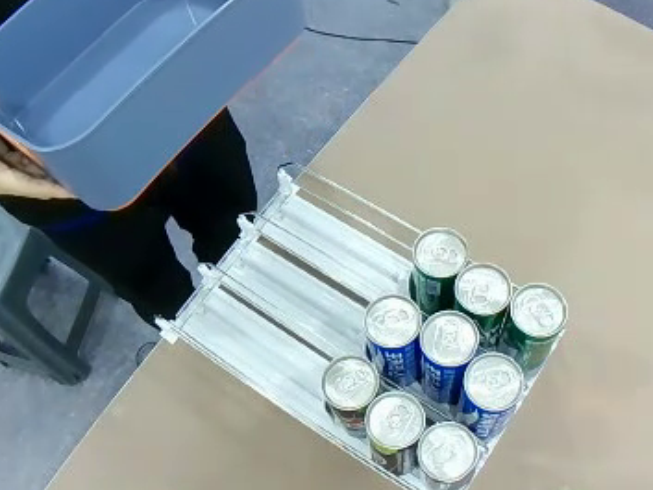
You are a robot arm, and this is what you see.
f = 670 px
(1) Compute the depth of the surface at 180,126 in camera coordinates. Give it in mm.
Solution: Roughly 538mm
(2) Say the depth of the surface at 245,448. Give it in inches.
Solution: Roughly 26.7in
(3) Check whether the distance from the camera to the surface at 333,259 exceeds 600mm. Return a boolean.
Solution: True
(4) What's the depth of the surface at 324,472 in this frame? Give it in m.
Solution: Roughly 0.658m
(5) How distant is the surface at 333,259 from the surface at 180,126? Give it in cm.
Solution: Roughly 28.5cm
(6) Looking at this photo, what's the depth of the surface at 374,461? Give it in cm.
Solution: Roughly 65.0cm
